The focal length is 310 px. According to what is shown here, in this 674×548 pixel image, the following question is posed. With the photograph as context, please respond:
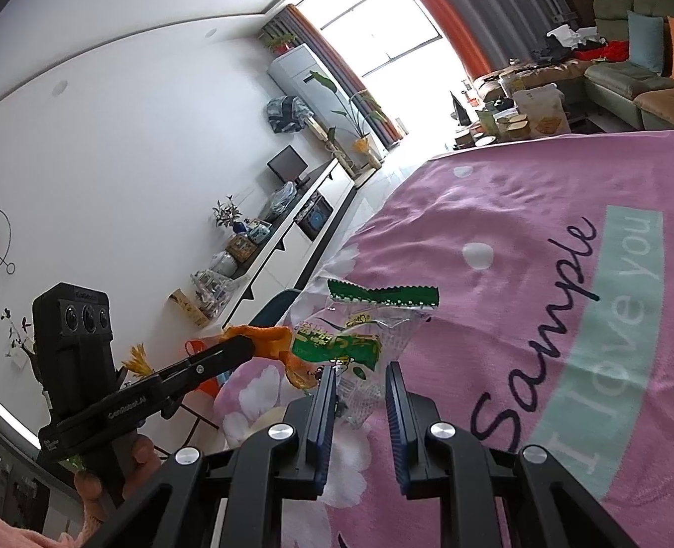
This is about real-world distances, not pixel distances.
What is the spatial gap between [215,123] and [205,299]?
1.638 metres

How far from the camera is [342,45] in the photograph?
3.055 meters

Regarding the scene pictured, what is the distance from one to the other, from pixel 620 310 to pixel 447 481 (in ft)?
0.452

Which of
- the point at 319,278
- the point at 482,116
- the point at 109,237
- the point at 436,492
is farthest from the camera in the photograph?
the point at 109,237

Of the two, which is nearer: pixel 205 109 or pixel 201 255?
pixel 201 255

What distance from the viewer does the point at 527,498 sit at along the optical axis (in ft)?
0.148

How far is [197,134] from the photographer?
7.241 ft

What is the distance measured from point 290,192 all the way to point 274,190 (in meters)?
0.244

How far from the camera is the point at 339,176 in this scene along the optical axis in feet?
9.515

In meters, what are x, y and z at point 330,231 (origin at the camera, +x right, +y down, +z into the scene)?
(-0.054, -0.353, 2.557)

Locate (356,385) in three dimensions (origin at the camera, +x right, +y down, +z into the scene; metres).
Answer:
(0.008, 0.045, 0.119)

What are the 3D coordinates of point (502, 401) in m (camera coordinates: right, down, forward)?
(0.081, 0.062, 0.125)

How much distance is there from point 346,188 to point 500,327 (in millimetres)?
2889

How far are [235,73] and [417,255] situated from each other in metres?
3.432

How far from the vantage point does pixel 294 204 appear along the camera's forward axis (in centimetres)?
238.1

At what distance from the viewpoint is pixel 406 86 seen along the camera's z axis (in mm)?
3246

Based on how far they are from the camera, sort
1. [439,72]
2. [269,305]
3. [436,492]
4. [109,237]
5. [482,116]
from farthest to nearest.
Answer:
[439,72] > [109,237] > [482,116] > [269,305] > [436,492]

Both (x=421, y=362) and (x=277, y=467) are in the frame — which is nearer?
(x=277, y=467)

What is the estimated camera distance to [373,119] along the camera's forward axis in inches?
131.32

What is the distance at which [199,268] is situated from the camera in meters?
1.992

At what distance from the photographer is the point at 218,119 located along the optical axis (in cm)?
239.4

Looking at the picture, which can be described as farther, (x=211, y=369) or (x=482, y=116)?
(x=482, y=116)

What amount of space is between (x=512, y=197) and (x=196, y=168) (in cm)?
242.4
